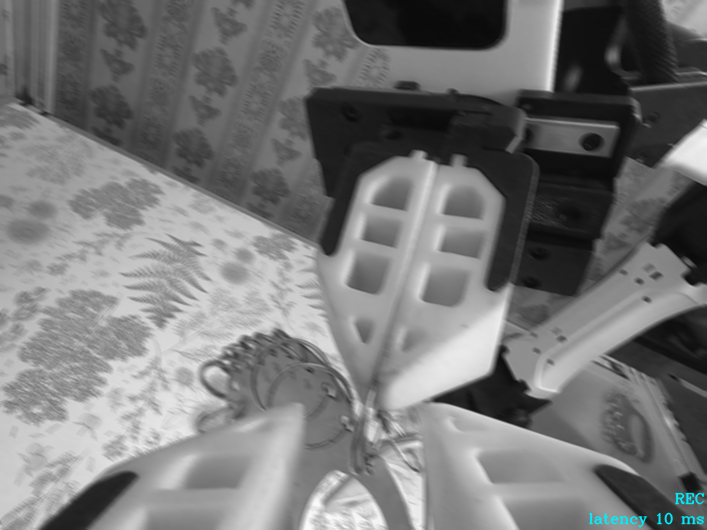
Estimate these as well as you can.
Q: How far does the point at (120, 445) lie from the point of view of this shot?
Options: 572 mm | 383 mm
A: 383 mm
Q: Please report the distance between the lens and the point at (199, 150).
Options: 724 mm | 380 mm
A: 724 mm
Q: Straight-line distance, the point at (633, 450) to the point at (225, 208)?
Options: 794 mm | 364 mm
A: 794 mm
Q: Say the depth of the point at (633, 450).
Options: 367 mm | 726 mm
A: 726 mm
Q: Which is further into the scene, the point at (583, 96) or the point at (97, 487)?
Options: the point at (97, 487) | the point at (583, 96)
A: the point at (583, 96)
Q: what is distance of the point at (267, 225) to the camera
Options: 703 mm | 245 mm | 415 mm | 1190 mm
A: 703 mm
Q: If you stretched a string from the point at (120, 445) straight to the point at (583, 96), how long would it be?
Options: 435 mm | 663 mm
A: 435 mm
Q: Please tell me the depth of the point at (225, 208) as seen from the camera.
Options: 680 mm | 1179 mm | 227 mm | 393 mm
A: 680 mm
